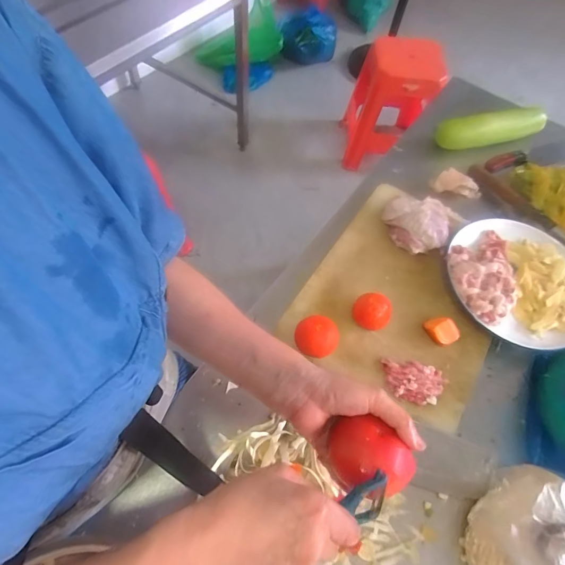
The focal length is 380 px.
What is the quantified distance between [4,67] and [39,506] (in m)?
0.254

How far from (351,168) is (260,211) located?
47.1 centimetres

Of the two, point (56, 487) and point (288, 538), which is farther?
point (288, 538)

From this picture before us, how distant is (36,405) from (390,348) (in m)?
0.493

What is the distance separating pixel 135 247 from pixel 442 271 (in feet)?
1.764

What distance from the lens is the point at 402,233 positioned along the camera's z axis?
699 mm

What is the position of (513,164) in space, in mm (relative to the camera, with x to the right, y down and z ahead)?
(417, -212, 689)

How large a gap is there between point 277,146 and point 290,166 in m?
0.128

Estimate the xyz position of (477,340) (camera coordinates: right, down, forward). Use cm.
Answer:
(31.8, 9.5, 62.4)

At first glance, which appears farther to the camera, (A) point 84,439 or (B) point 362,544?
(B) point 362,544

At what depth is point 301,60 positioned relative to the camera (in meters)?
2.129

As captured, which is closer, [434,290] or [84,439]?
[84,439]

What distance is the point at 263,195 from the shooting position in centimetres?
185.6

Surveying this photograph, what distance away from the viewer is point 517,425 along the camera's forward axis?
58.1 cm

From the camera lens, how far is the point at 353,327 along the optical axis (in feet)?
1.991

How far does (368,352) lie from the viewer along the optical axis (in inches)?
23.27

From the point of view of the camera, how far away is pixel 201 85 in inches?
71.57

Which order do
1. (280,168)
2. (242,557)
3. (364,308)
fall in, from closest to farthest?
(242,557)
(364,308)
(280,168)

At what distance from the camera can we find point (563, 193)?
691 millimetres

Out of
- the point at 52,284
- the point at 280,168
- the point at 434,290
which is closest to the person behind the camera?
the point at 52,284

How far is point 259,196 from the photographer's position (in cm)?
186.5

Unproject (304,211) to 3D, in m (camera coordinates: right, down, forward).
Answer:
(0.104, -0.333, 1.800)

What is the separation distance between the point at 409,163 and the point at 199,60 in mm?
1962
